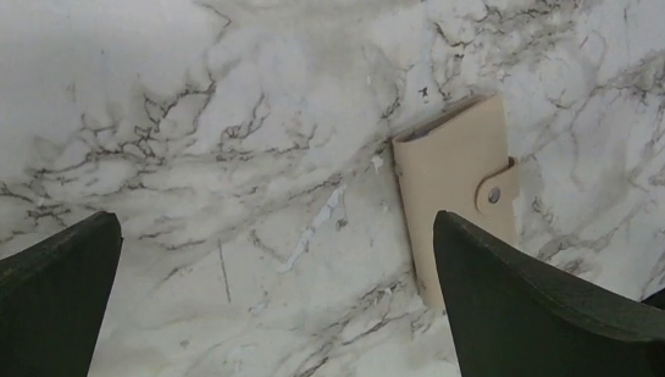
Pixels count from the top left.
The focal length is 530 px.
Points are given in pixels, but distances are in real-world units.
The point at (245, 362) lies at a distance from the point at (93, 319) of about 5.8 inches.
Measured from the camera, the point at (221, 375) is 10.1 inches away.
Straight-line distance, the point at (172, 50) to the point at (280, 280): 4.8 inches.
